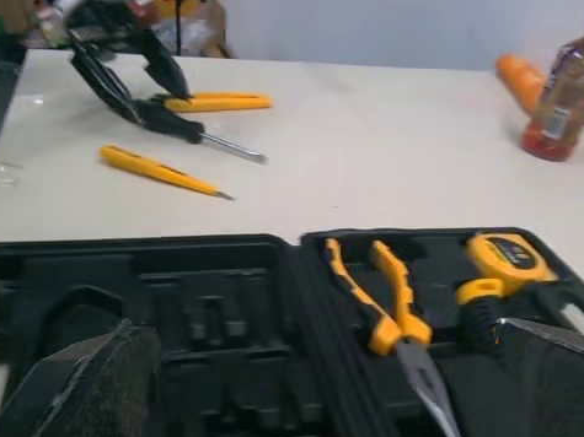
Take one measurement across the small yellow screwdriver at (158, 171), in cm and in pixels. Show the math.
True span ~ 13.0 cm
Edge pixels: (98, 150), (234, 199)
Span in pixels = sqrt((234 - 98)**2 + (199 - 150)**2) = 145 px
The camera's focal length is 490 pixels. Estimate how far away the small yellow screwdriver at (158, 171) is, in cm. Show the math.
Distance = focal length * true span / span in pixels = 490 * 13.0 / 145 = 43.9 cm
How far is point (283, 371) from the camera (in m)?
0.24
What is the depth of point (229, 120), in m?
0.53
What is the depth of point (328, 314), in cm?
27.1
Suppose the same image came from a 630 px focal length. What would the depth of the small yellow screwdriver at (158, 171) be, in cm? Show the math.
Distance = focal length * true span / span in pixels = 630 * 13.0 / 145 = 56.5 cm
